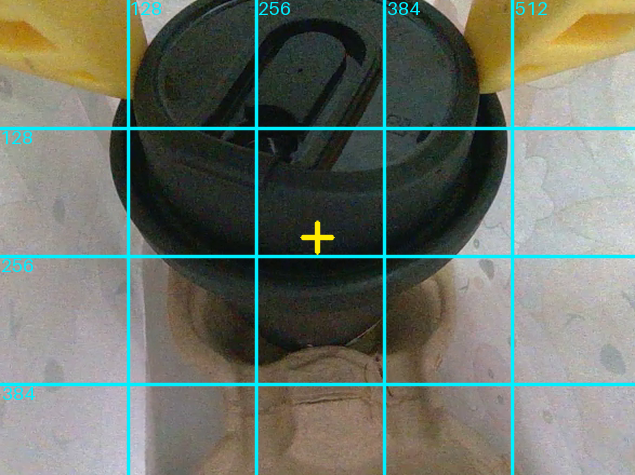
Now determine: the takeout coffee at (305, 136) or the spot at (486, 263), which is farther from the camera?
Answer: the spot at (486, 263)
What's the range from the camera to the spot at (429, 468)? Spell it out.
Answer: one hundred thirty-four millimetres
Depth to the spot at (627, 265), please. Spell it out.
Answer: one hundred millimetres
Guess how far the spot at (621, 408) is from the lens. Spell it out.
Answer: one hundred six millimetres
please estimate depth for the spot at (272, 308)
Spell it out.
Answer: eighty-three millimetres
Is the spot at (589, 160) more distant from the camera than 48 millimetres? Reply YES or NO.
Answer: YES
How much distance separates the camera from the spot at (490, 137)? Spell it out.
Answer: ninety-two millimetres
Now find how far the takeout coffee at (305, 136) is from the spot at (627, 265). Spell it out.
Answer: eighty-three millimetres
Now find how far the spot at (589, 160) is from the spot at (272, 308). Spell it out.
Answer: eighty-seven millimetres
